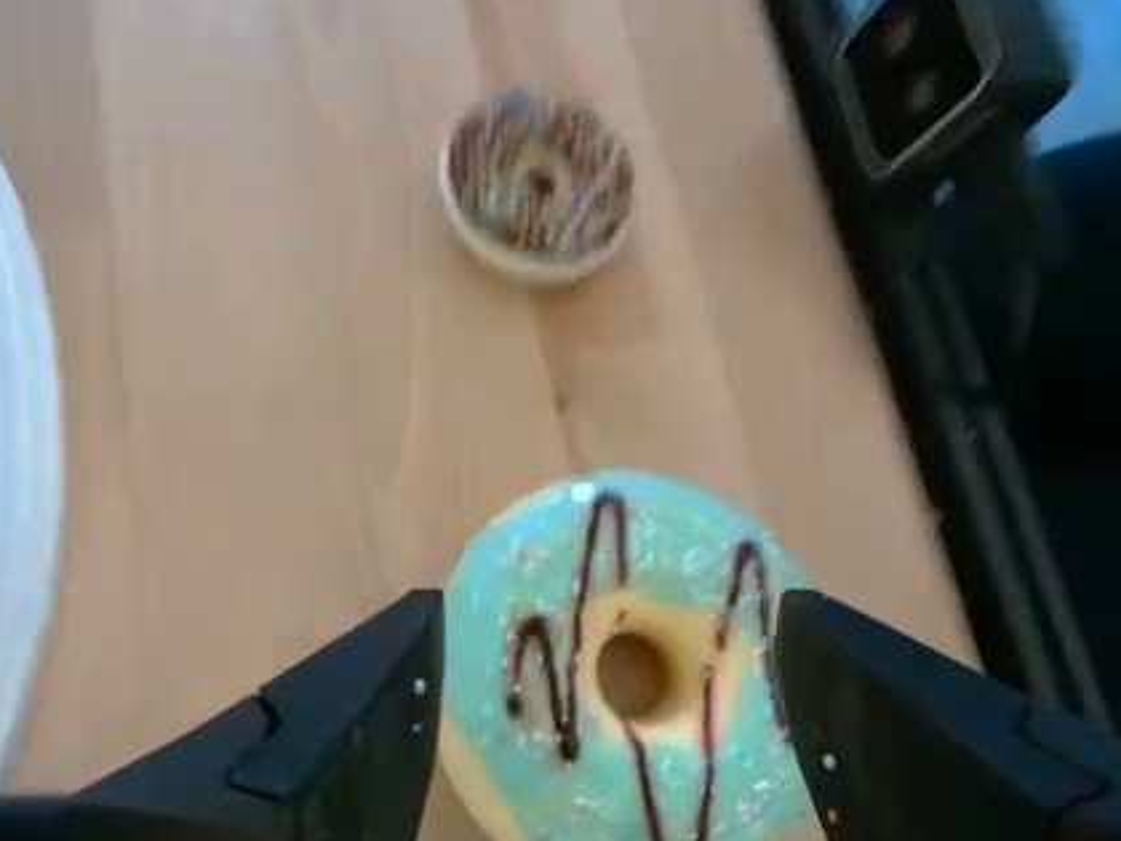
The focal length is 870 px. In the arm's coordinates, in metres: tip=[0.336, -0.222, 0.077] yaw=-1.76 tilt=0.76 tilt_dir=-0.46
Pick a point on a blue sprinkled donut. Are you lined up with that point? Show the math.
Blue sprinkled donut: pixel (625, 778)
Spot straight below the gripper: (530, 688)
Offset right in the image ≈ 0.016 m
Offset up in the image ≈ -0.015 m
Image right, in the arm's axes = (cos(yaw), sin(yaw)) = (cos(-1.76), sin(-1.76)) = (-0.188, -0.982)
Image up, in the arm's axes = (-sin(yaw), cos(yaw)) = (0.982, -0.188)
Move = offset right * image right + offset up * image up = 0.016 * (-0.188, -0.982) + (-0.015) * (0.982, -0.188) = (-0.018, -0.013) m
Goal = tip + move = (0.336, -0.222) + (-0.018, -0.013) = (0.318, -0.235) m
Length of the move = sqrt((-0.018)^2 + (-0.013)^2) = 0.022 m
Lined up (within 0.02 m)? 0.022 >= 0.02, so no
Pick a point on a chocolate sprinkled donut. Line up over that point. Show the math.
Chocolate sprinkled donut: pixel (543, 172)
Spot straight below the gripper: (530, 688)
Offset right in the image ≈ 0.004 m
Offset up in the image ≈ 0.121 m
Image right, in the arm's axes = (cos(yaw), sin(yaw)) = (cos(-1.76), sin(-1.76)) = (-0.188, -0.982)
Image up, in the arm's axes = (-sin(yaw), cos(yaw)) = (0.982, -0.188)
Move = offset right * image right + offset up * image up = 0.004 * (-0.188, -0.982) + 0.121 * (0.982, -0.188) = (0.118, -0.027) m
Goal = tip + move = (0.336, -0.222) + (0.118, -0.027) = (0.454, -0.249) m
Length of the move = sqrt(0.118^2 + (-0.027)^2) = 0.121 m
Lined up before the move (within 0.02 m)? 0.121 >= 0.02, so no
